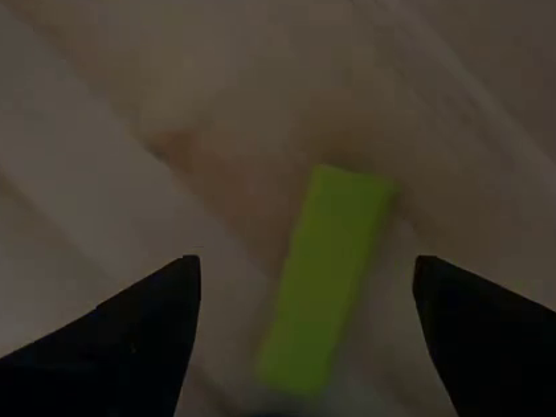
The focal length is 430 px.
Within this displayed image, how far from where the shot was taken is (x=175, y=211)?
0.162 meters

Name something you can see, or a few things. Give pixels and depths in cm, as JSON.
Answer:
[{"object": "yellow-green block", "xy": [327, 279], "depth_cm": 15.4}]

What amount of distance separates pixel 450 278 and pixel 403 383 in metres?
0.094

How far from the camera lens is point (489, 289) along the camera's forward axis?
0.279 ft

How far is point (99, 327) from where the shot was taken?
2.66 inches

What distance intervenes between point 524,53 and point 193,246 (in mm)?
135

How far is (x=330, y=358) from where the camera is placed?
0.164 m

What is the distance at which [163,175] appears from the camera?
0.526 feet

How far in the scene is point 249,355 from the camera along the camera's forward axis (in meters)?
0.170

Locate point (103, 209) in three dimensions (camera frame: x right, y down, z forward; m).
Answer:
(-0.067, 0.000, 0.164)

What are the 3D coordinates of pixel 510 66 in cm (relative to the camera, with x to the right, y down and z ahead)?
(7.9, -4.8, 14.6)

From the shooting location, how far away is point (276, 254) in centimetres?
16.3

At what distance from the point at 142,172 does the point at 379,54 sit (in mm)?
96

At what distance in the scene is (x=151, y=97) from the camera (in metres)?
0.156
